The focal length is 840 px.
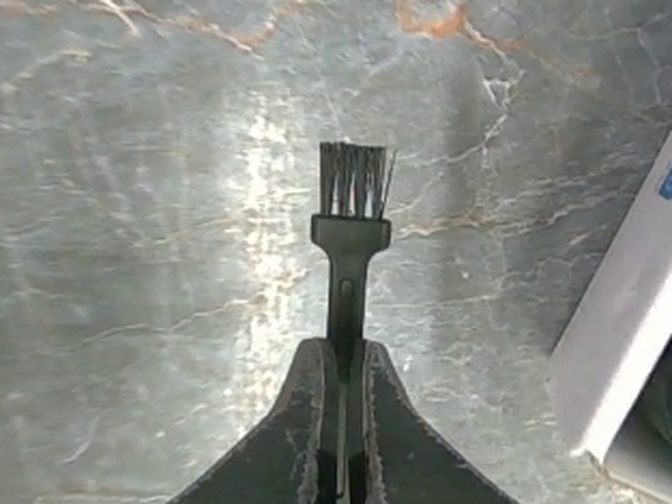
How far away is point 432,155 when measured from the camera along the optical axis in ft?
0.690

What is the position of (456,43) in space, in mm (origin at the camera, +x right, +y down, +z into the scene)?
(29, -51, 204)

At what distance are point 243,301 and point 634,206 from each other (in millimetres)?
103

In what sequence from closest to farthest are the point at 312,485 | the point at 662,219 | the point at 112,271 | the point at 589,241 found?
the point at 312,485
the point at 662,219
the point at 589,241
the point at 112,271

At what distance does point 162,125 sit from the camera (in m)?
0.220

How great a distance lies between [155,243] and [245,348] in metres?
0.037

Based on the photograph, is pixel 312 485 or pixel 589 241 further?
pixel 589 241

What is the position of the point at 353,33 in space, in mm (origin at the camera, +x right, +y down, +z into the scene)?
(4, -54, 208)

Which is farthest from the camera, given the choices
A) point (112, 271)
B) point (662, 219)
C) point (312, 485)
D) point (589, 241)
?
point (112, 271)

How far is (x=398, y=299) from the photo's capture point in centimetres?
21.9

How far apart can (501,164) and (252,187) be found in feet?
0.210

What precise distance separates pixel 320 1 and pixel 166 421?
12.1 centimetres

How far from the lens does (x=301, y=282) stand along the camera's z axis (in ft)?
0.729

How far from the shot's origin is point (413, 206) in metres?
0.214

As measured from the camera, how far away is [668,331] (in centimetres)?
14.9

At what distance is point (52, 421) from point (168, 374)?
3.9 cm

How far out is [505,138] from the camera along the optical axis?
0.207 meters

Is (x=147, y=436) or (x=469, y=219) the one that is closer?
(x=469, y=219)

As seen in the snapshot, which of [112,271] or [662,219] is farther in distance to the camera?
[112,271]

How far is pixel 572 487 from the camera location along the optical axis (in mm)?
221

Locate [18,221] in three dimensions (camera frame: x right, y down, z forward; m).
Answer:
(-0.087, -0.008, 0.232)

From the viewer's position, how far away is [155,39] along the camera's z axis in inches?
8.51
